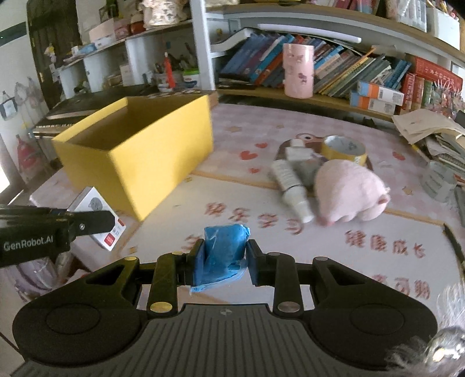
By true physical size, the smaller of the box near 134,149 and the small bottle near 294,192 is the small bottle.
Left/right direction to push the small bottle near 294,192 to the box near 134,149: left.
